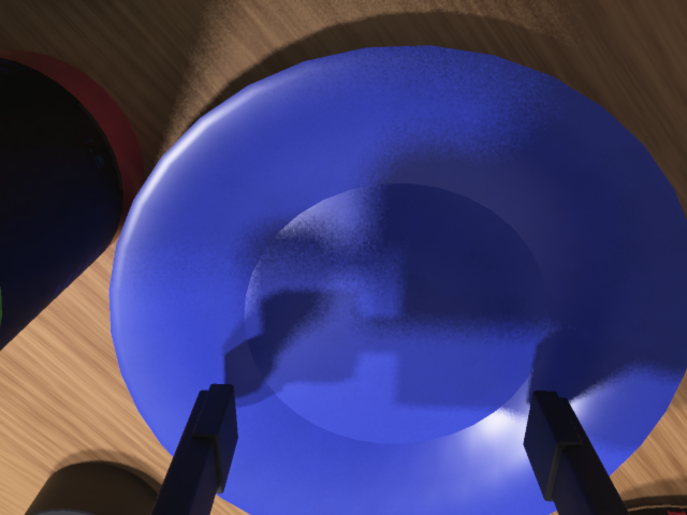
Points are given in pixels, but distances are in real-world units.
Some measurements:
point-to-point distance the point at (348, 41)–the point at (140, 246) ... 2.9 in
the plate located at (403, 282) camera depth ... 6.3 in
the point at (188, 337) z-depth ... 6.4 in
